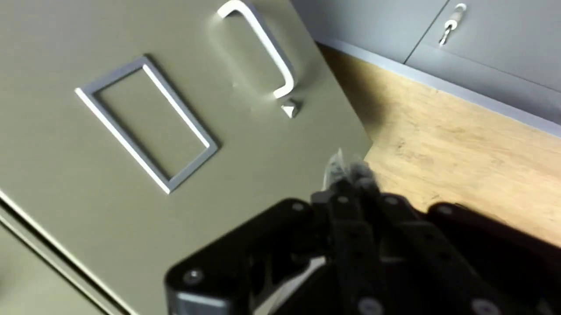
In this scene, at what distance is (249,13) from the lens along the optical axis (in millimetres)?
329

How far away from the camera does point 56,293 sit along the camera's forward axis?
36.6cm

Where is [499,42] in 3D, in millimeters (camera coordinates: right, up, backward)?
(501, 269, -745)

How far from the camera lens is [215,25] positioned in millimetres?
347

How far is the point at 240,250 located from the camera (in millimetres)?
98

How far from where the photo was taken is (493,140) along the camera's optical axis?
571 mm

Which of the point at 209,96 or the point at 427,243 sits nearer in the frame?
the point at 427,243

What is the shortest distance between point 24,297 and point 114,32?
0.982 feet

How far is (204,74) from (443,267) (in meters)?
0.307

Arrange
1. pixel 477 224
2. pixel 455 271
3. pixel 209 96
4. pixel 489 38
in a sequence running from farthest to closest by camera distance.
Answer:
pixel 489 38 → pixel 209 96 → pixel 477 224 → pixel 455 271

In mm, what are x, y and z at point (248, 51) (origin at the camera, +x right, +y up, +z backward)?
(-41, 126, -378)

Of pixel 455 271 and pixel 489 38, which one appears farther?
pixel 489 38

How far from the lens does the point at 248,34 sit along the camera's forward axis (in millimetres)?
377

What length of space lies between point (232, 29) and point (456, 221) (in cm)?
32.1

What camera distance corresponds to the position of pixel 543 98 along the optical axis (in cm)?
74.4

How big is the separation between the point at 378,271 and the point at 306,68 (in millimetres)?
399

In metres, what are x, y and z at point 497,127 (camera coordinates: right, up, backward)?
(0.371, 0.054, -0.556)

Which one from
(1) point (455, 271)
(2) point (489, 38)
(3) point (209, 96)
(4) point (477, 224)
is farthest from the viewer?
(2) point (489, 38)

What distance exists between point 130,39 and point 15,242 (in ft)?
0.839

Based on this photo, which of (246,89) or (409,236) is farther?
(246,89)

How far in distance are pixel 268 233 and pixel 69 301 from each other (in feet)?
1.266

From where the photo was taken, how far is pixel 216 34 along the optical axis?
348 mm

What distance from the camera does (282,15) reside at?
406 millimetres
